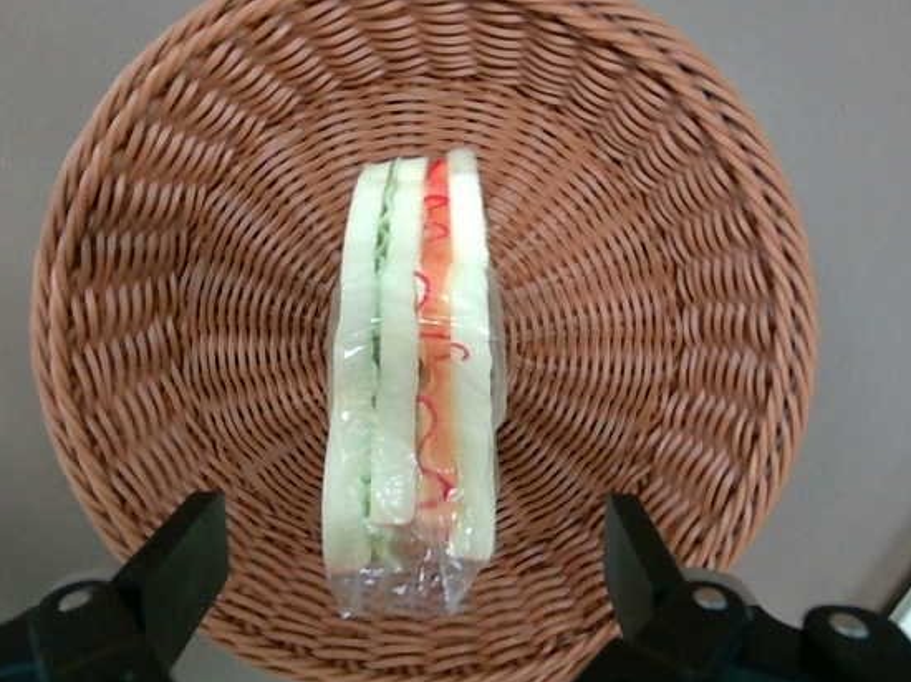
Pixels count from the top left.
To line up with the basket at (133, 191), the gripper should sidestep left.
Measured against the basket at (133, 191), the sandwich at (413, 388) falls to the right in the image.
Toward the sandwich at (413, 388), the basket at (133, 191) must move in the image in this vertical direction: down.
